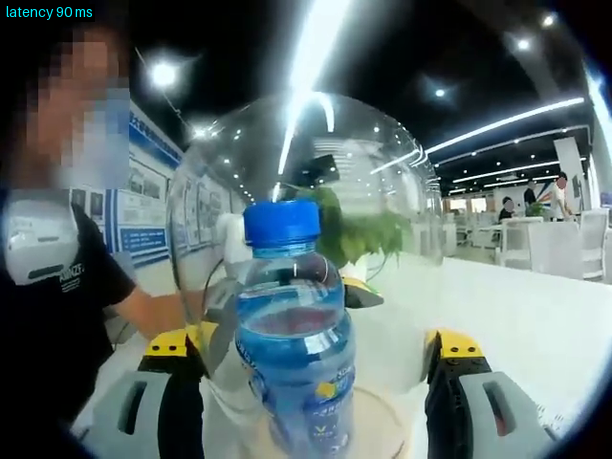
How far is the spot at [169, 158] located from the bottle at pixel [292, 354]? Approximately 350.9 centimetres
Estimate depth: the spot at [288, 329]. Approximately 8.4 centimetres
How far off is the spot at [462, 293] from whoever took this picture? Approximately 42.5 centimetres
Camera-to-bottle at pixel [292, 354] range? Approximately 8.0 centimetres
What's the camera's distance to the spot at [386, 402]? Approximately 16.2 centimetres
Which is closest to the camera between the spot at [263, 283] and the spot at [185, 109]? The spot at [263, 283]
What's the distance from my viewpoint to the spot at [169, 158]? Approximately 242.8 centimetres
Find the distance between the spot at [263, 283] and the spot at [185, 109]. Approximately 344.0 centimetres
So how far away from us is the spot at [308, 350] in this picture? Approximately 8.1 centimetres
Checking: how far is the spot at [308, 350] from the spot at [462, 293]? Approximately 53.9 centimetres
